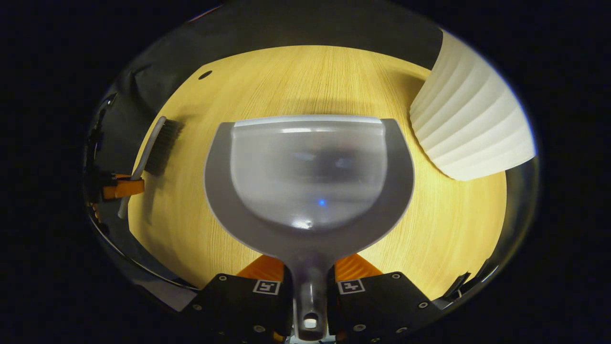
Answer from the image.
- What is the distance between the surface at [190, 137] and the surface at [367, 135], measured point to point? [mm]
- 380 millimeters
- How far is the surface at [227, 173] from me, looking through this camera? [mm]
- 160 millimeters or so.
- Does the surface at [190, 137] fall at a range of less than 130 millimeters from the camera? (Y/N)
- N
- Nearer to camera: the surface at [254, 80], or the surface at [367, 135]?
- the surface at [367, 135]
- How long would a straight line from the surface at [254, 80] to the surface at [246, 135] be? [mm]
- Around 282 millimeters.
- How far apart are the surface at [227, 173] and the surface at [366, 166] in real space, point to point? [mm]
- Just about 161 millimeters.
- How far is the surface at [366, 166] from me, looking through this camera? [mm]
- About 166 millimeters from the camera.
